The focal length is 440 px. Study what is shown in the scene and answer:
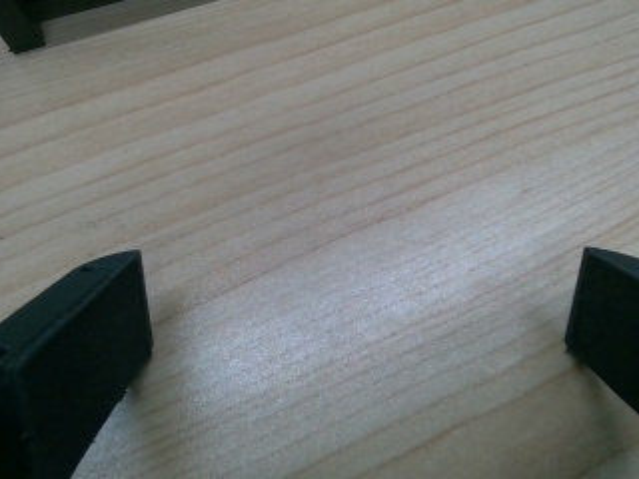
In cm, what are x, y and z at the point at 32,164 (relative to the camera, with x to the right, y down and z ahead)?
(-8.1, -2.1, 12.0)

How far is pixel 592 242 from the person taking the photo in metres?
0.111

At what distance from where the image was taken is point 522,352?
0.326 feet

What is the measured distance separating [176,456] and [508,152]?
0.372 ft

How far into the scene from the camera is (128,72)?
13.5 centimetres

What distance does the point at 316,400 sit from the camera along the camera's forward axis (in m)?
0.095

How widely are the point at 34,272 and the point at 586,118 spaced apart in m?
0.157

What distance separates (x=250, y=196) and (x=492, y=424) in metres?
0.079

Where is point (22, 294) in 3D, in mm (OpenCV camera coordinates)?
(-72, 13, 104)

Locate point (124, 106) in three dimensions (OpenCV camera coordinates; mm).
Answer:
(-59, -40, 129)

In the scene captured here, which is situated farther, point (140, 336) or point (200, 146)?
point (200, 146)

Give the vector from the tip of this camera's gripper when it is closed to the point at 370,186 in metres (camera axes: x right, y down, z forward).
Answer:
(0.006, -0.022, 0.004)

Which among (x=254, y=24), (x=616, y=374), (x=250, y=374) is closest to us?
(x=616, y=374)

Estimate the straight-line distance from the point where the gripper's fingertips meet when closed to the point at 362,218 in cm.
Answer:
1.4

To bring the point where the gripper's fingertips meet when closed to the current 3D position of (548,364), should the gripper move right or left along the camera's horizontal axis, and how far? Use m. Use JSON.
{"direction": "right", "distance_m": 0.044}

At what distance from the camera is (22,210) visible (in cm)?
11.4

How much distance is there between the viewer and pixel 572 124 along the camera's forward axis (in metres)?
0.127

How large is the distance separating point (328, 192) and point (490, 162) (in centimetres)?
4.6

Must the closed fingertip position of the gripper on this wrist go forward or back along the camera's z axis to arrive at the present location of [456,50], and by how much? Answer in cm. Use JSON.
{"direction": "forward", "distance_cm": 2.6}

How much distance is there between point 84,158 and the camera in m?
0.121

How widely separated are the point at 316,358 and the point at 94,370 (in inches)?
1.85

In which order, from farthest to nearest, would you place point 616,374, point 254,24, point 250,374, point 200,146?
point 254,24 > point 200,146 > point 250,374 > point 616,374

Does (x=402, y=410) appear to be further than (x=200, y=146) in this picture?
No

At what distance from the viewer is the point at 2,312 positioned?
10.2cm

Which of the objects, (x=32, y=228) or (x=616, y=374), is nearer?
(x=616, y=374)

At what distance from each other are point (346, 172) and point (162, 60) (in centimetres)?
7.2

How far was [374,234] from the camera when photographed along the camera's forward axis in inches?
4.40
